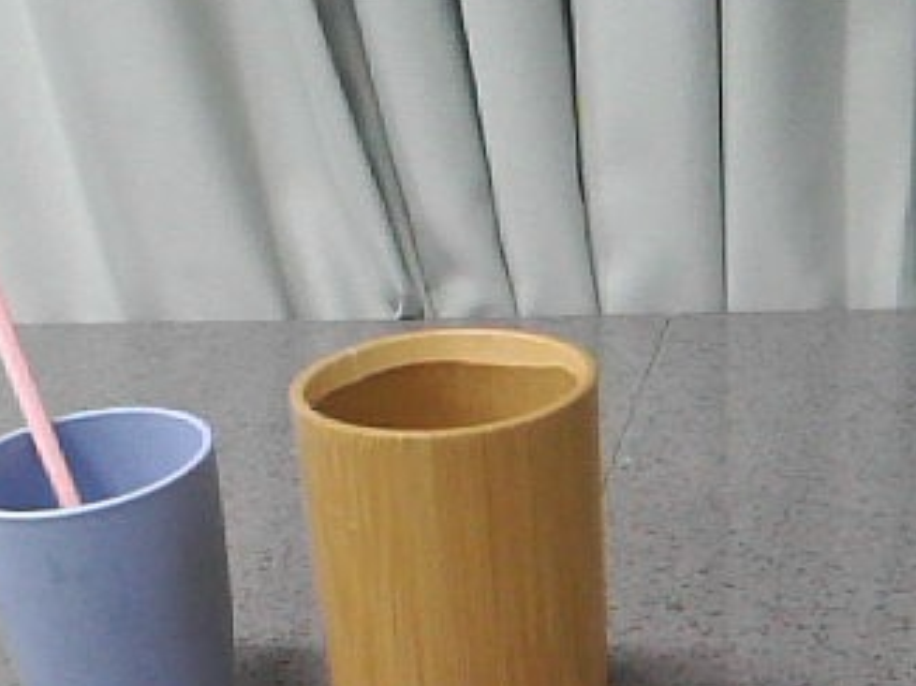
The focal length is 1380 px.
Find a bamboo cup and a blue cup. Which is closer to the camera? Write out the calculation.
Bamboo cup: at (445, 439), depth ≈ 33.3 cm
Blue cup: at (108, 589), depth ≈ 39.2 cm
Compare the depths: 33.3 < 39.2
Answer: bamboo cup
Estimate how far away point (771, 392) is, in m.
0.670
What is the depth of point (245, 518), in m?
0.613
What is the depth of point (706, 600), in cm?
50.2
